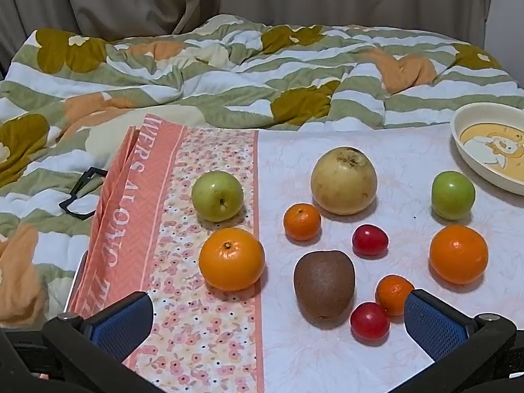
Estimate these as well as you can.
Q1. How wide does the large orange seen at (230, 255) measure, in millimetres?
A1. About 56 mm

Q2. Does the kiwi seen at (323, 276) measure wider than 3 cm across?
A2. Yes

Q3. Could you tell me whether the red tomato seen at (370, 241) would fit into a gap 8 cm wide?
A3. Yes

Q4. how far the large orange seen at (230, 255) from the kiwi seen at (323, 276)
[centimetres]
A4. About 8.0 cm

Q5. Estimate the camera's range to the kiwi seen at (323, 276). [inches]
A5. About 12.5 in

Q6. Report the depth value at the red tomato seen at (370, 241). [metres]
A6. About 0.363 m

